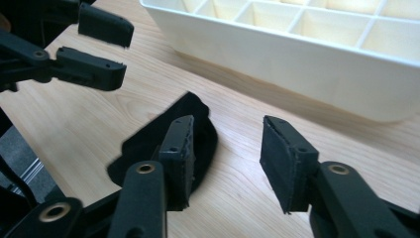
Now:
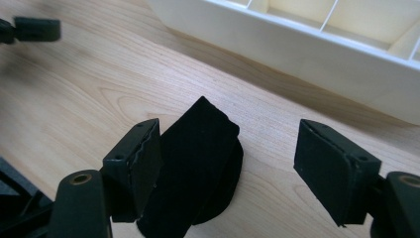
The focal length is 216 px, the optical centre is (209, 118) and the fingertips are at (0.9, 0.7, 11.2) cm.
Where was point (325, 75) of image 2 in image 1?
[290, 75]
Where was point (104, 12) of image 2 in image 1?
[132, 43]
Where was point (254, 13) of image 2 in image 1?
[236, 23]
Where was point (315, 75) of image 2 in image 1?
[284, 77]
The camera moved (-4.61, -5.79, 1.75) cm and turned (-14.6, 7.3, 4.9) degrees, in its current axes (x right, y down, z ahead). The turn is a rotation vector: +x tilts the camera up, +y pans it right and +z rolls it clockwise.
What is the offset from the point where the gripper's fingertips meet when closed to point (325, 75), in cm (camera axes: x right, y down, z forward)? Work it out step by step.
In image 1: (290, 75)
Lens distortion: small
Corrected for the turn = (290, 75) rotated by (14.6, -7.3, -4.9) degrees = (259, 10)
Parallax in x = 259 - 325 = -66 px
Pixels from centre = 259 - 209 = 50 px
Depth = (focal length × move right - pixels from centre × move ahead) / parallax = (216 × (-4.61) - 50 × 1.75) / (-66) = (-995.76 - 87.5) / (-66) = -1083.26 / (-66) = 16.4 cm
Right of the camera = (x - centre x) × depth / focal length = (325 - 209) × 16.4 / 216 = 8.8 cm
Down from the camera = (y - centre y) × depth / focal length = (75 - 118) × 16.4 / 216 = -3.3 cm
Offset = (right, down, depth) - fingertips = (8.8, -3.3, 16.4) - (0.9, 0.7, 11.2) = (7.9, -4.0, 5.2) cm
Between the fingers? no
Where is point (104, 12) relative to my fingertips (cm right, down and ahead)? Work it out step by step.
In image 1: (132, 43)
Lens distortion: small
Corrected for the turn = (132, 43) rotated by (14.6, -7.3, -4.9) degrees = (76, -24)
Parallax in y = -24 - 12 = -36 px
Pixels from centre = -24 - 118 = -142 px
Depth = (focal length × move down - pixels from centre × move ahead) / parallax = (216 × (-5.79) - (-142) × 1.75) / (-36) = (-1250.64 - (-248.5)) / (-36) = -1002.14 / (-36) = 27.8 cm
Right of the camera ≈ -13.7 cm
Down from the camera ≈ -13.8 cm
Offset = (right, down, depth) - fingertips = (-13.7, -13.8, 27.8) - (0.9, 0.7, 11.2) = (-14.6, -14.5, 16.6) cm
Between the fingers? no
